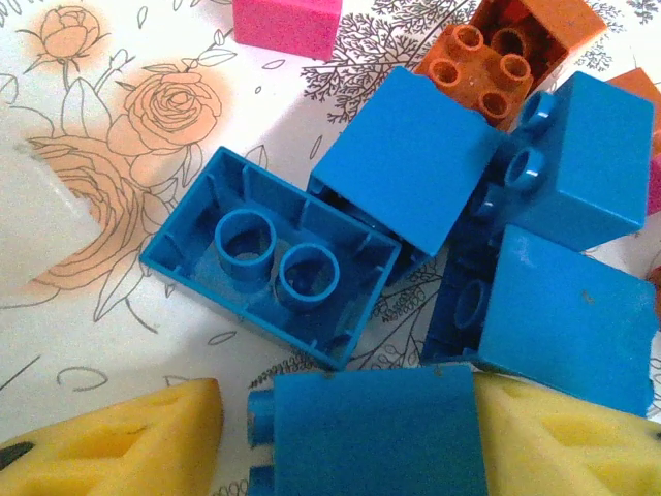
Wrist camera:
- Determine whether the blue plastic brick seen at 270,253 is wider than 0.6 inches. Yes or no?
- yes
- What's the real length of the blue plastic brick seen at 270,253, longest dimension? Use a full sentence.
- The longest measurement of the blue plastic brick seen at 270,253 is around 1.9 inches.
- Find the distance between the pink lego seen at 290,26 and the blue plastic brick seen at 270,253. Use a full sentence.
- Measured in 3D, the distance from the pink lego seen at 290,26 to the blue plastic brick seen at 270,253 is 3.0 inches.
